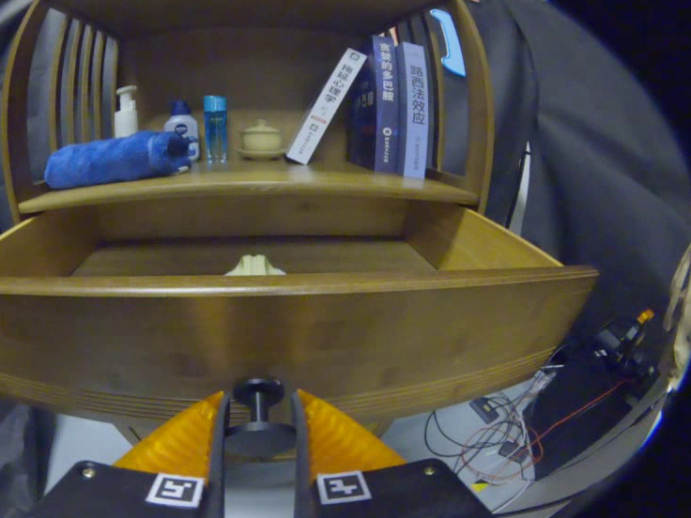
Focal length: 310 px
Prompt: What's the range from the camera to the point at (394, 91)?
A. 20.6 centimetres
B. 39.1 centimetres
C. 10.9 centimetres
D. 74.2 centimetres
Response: B

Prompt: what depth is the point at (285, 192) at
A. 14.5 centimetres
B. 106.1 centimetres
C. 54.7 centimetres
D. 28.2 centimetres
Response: D

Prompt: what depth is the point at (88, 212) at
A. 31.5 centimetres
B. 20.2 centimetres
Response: A

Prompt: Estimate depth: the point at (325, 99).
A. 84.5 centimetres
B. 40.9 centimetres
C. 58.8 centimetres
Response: B

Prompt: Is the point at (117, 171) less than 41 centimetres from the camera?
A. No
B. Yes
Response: B

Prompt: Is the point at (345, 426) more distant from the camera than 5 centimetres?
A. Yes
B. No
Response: A

